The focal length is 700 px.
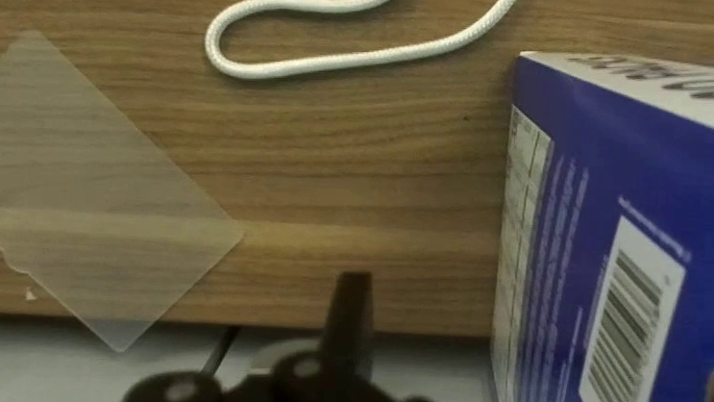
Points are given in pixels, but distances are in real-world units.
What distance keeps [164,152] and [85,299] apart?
0.277ft

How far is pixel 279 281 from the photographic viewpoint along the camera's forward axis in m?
0.35

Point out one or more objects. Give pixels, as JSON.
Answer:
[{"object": "box", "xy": [630, 148]}, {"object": "clear sheet", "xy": [71, 187]}]

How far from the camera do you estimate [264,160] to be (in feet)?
1.12

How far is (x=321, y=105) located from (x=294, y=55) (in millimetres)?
26

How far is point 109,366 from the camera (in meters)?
0.36

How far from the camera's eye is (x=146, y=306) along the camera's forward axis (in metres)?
0.36

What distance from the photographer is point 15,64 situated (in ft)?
1.12

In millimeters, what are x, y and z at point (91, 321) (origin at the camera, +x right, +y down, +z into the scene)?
(-130, 60, 364)

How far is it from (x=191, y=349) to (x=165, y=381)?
28.1cm

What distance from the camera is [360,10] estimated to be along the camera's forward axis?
0.32 metres

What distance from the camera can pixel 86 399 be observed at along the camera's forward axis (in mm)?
334

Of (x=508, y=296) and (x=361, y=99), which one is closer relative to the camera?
(x=508, y=296)

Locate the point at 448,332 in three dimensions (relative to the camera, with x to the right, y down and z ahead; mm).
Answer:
(46, 66, 353)

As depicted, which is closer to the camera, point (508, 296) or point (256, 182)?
point (508, 296)

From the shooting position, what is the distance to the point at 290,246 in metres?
0.35

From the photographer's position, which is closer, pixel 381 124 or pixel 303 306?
pixel 381 124

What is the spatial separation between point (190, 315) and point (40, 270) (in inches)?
2.92
